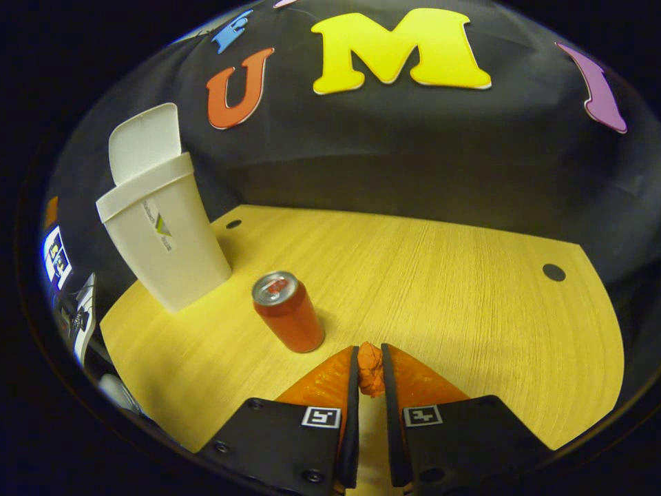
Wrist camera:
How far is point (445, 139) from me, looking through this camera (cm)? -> Depth: 33cm.
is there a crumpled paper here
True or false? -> true
